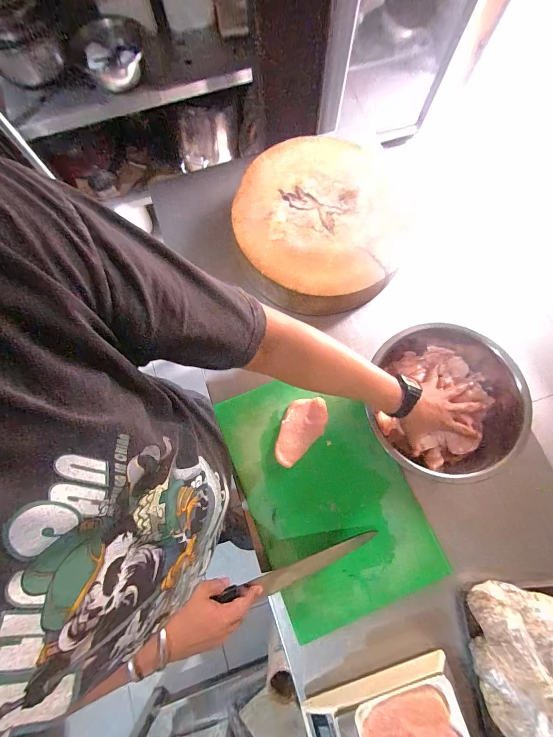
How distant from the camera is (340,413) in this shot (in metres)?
0.63

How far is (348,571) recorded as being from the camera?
0.56 m

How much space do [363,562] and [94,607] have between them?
1.532 ft

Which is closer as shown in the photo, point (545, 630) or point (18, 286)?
point (18, 286)

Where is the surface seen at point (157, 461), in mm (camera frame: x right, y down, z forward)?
(-107, 84, 283)

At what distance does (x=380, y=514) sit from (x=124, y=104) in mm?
1426

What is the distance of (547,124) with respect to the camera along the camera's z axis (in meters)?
1.51

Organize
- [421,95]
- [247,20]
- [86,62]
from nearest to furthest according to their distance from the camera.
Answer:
[86,62], [247,20], [421,95]

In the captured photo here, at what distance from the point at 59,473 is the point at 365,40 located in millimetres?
1666

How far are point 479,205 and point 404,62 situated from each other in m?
0.77

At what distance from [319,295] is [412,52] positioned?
1.29 metres

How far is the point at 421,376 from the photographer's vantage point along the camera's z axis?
23.78 inches

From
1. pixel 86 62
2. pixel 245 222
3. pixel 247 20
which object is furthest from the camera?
pixel 247 20

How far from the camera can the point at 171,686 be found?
1178 millimetres

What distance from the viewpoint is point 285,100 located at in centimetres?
129.8

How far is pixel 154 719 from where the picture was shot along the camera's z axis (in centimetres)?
107.6

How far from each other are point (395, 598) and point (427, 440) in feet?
0.93

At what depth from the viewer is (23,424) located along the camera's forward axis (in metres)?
0.18

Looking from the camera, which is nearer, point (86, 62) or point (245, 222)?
point (245, 222)

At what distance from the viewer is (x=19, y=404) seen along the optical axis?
175 millimetres

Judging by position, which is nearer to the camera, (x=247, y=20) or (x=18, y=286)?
(x=18, y=286)

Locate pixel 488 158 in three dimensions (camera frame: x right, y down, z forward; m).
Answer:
(1.106, -1.099, 1.645)

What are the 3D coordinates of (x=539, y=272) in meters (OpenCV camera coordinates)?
(1.388, -0.509, 1.665)
